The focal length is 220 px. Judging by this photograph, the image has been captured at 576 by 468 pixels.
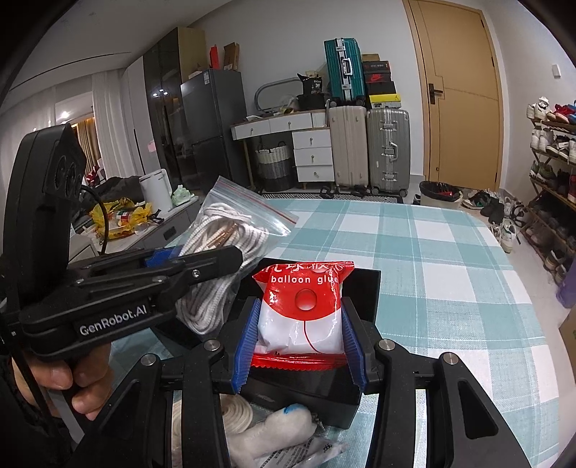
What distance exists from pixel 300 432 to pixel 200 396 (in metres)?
0.090

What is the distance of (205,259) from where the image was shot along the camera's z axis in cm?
12.6

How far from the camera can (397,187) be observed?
1.651 meters

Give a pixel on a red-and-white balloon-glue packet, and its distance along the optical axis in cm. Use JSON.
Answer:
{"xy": [301, 317], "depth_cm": 10.5}

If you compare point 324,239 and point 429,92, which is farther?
point 429,92

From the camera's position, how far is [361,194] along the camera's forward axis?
1778mm

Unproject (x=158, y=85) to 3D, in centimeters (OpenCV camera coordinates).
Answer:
(-178.1, -207.6, 178.5)

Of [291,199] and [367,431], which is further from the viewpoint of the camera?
[291,199]

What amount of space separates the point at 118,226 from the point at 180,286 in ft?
3.467

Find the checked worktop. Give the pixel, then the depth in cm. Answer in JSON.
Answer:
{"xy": [432, 270], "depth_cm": 27.7}

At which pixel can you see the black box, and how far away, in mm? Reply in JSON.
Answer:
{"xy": [364, 284], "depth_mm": 191}

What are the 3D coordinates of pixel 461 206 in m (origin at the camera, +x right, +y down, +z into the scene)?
(1.313, -0.349, 1.406)

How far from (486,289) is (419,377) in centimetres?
27.0

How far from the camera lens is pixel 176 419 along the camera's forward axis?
0.360ft

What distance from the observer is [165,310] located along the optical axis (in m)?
0.079

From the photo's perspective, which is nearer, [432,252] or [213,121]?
[432,252]

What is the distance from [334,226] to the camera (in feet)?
1.381

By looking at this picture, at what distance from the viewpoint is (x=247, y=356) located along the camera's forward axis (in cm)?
8.2

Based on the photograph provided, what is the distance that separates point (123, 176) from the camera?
2.507 metres

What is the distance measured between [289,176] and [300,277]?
2086 millimetres
